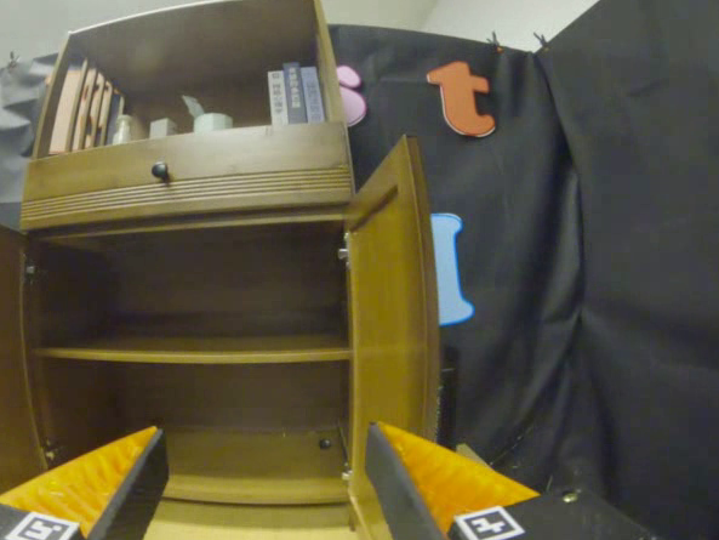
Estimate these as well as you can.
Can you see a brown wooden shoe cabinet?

Yep.

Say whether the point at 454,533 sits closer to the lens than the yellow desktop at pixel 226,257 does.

I can't find the yellow desktop in this picture.

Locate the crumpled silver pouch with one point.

I don't see any crumpled silver pouch in this image.

